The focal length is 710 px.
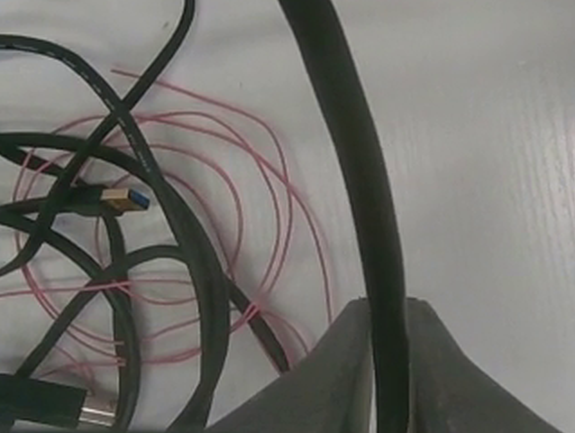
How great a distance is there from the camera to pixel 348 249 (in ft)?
0.86

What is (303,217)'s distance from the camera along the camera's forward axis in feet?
0.87

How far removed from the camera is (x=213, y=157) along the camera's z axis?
272 millimetres

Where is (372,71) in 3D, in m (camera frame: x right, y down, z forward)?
(0.031, -0.052, 0.254)

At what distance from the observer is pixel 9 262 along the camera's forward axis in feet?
0.91

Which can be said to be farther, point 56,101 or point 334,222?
point 56,101

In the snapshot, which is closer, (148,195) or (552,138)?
(552,138)

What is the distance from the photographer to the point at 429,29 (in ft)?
0.81

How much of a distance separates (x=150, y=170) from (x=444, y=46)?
0.12m

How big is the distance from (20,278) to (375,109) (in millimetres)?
158

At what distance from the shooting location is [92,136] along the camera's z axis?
0.905 ft

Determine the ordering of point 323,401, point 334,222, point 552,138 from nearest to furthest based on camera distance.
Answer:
point 323,401, point 552,138, point 334,222

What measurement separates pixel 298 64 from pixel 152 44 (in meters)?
0.06

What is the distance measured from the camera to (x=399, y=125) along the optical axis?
9.94 inches

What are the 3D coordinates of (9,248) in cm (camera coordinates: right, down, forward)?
(-11.0, 1.3, 29.8)

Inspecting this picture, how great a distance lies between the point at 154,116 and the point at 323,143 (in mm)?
67

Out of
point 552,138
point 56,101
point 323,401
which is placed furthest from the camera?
point 56,101

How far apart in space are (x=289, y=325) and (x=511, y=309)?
0.08m

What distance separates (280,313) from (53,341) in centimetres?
9.3

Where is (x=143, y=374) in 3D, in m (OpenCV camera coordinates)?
(-0.056, 0.063, 0.286)

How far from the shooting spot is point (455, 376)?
0.10 metres

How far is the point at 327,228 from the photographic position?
26.2 cm

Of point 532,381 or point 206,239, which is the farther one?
point 206,239
